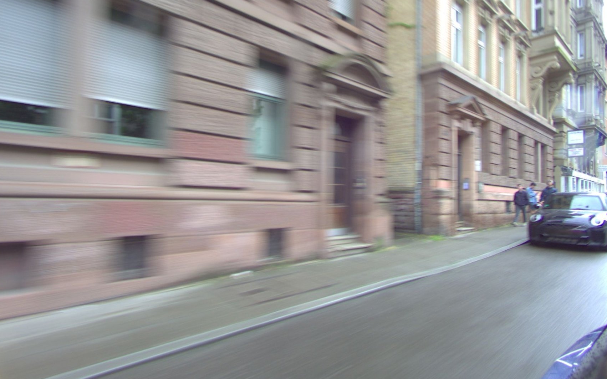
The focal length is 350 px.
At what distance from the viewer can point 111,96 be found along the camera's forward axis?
191 inches

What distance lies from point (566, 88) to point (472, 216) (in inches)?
628

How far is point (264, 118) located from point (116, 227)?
12.2 feet

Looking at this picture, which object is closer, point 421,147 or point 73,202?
point 73,202

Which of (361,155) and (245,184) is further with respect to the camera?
(361,155)

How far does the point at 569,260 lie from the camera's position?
25.4 ft

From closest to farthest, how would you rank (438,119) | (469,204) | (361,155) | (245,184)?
(245,184) → (361,155) → (438,119) → (469,204)

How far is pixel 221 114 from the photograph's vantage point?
561cm

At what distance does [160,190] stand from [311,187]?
9.99ft

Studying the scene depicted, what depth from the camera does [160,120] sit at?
17.6 feet

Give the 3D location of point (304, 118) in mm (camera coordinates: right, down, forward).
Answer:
(21, -1336, 6909)

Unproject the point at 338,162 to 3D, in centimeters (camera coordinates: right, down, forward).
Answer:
(89, -66, 915)

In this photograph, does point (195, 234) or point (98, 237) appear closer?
point (98, 237)

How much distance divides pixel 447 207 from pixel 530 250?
2492 millimetres

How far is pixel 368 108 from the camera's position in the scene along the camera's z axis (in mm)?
8224

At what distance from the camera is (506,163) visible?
50.7 ft

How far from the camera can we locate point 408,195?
1157 centimetres

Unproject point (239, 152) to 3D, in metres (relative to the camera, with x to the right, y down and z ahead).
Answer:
(-1.07, -0.60, 5.87)

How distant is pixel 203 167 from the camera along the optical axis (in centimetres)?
539

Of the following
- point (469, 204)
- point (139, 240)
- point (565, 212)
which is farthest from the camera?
point (469, 204)

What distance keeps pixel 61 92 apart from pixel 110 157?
991mm

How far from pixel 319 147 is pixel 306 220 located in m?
1.43

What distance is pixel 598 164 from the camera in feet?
93.9
